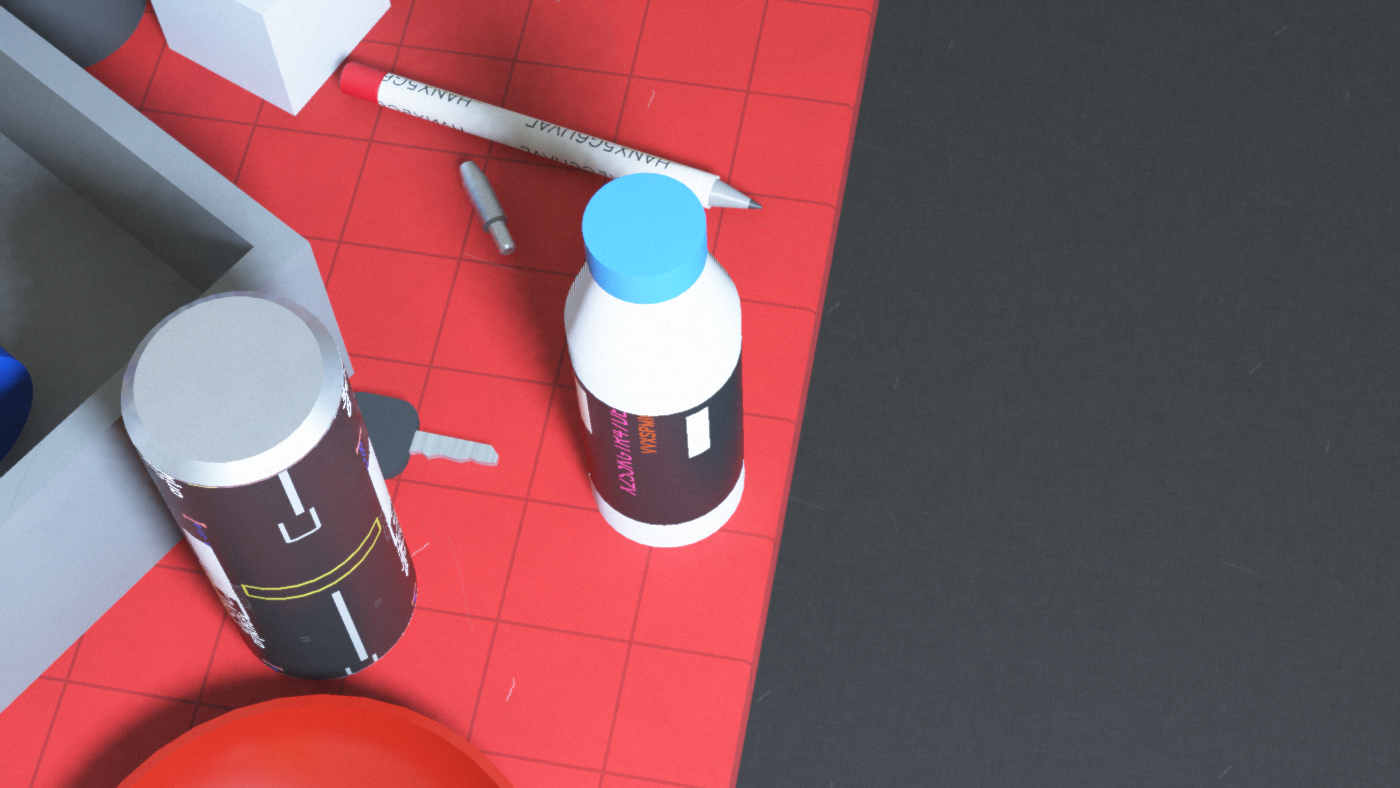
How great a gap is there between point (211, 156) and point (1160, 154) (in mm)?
917

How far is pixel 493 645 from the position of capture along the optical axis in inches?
24.81

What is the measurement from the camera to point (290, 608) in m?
0.576

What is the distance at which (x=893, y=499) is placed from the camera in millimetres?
1378

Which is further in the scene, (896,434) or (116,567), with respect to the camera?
(896,434)

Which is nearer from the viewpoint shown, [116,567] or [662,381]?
[662,381]

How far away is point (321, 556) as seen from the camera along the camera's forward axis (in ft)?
1.826

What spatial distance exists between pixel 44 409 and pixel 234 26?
5.26 inches

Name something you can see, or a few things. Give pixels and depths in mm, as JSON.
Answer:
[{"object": "can", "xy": [273, 480], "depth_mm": 515}, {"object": "plug", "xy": [486, 206], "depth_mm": 691}]

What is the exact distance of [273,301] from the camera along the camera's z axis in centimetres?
53.1

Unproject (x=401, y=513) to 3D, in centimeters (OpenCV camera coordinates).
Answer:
(-8.8, 3.5, 65.1)

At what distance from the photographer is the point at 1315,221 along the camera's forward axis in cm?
146.6

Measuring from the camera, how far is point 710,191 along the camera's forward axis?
2.266 feet

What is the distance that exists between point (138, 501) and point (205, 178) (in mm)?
93

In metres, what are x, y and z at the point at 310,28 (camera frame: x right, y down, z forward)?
(-0.124, -0.117, 0.703)

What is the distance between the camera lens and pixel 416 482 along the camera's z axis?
0.656m

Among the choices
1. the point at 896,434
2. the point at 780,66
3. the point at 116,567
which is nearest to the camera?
the point at 116,567

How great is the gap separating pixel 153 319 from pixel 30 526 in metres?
0.117
